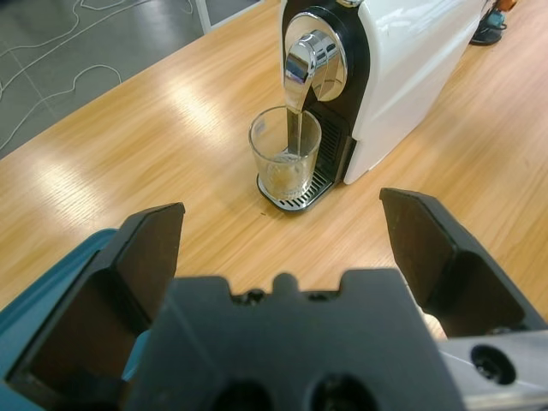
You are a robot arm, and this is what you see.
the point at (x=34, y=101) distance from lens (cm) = 154
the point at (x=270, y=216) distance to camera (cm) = 34
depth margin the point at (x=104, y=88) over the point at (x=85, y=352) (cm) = 149
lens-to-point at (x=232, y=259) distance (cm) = 32
